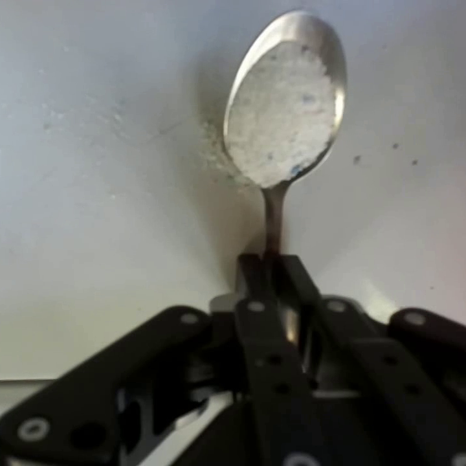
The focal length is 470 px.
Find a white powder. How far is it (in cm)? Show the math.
Pixel: (282, 112)
Endpoints: (240, 171), (321, 63)
Apparent size = sqrt((321 - 240)^2 + (171 - 63)^2) = 135 px
Real size: about 4.2 cm
Depth = focal length * real size / apparent size = 470 * 4.2 / 135 = 14.6 cm
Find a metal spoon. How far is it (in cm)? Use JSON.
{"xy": [296, 26], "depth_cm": 14.3}
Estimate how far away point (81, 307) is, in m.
0.171
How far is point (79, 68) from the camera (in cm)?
14.3
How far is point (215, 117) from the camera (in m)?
0.153
